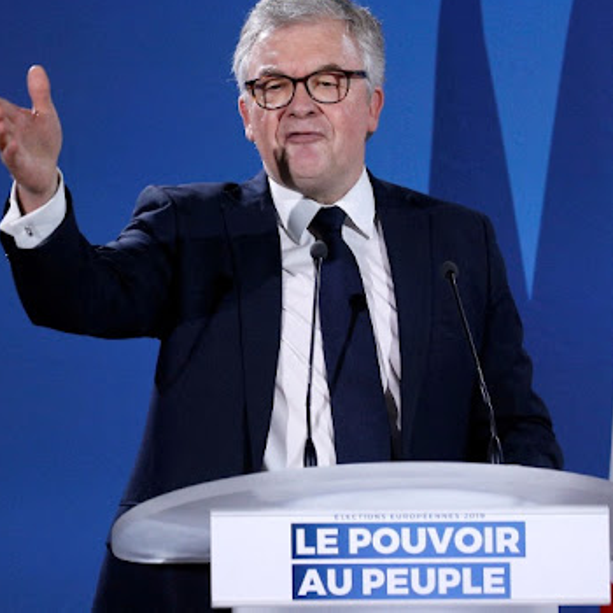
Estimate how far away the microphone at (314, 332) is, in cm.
895.9
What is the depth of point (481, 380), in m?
8.938
